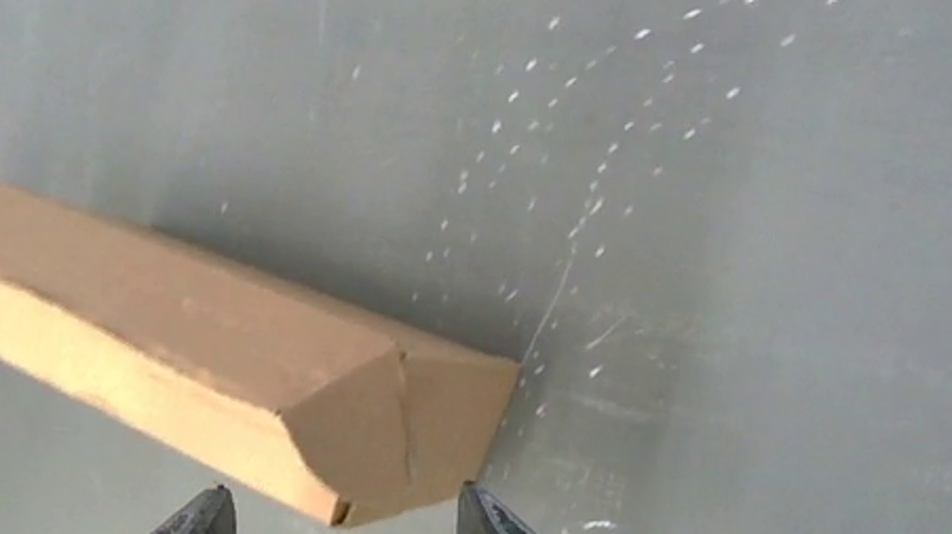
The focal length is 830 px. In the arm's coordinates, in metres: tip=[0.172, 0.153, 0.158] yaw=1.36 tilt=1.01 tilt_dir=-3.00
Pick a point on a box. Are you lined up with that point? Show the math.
Box: pixel (349, 414)
Spot straight below the gripper: (562, 467)
Gap right in the image ≈ -0.022 m
Gap up in the image ≈ 0.017 m
Image right, in the arm's axes = (cos(yaw), sin(yaw)) = (cos(1.36), sin(1.36)) = (0.209, 0.978)
Image up, in the arm's axes = (-sin(yaw), cos(yaw)) = (-0.978, 0.209)
Move = gap right × image right + gap up × image up = -0.022 × (0.209, 0.978) + 0.017 × (-0.978, 0.209) = (-0.021, -0.018) m
New position = tip + move = (0.172, 0.153) + (-0.021, -0.018) = (0.151, 0.135) m
Distance to move = √((-0.021)² + (-0.018)²) = 0.028 m
Lined up (within 0.02 m)? 0.028 ≥ 0.02, so no
